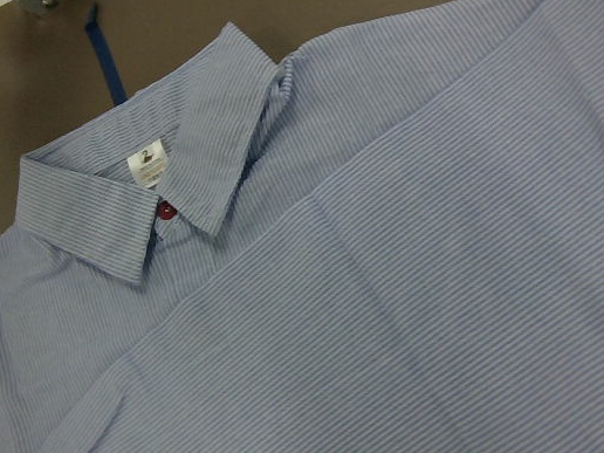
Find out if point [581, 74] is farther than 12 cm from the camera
Yes.

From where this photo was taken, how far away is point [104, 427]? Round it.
About 31 cm.

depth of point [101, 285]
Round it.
About 33 cm.

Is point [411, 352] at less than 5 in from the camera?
No.

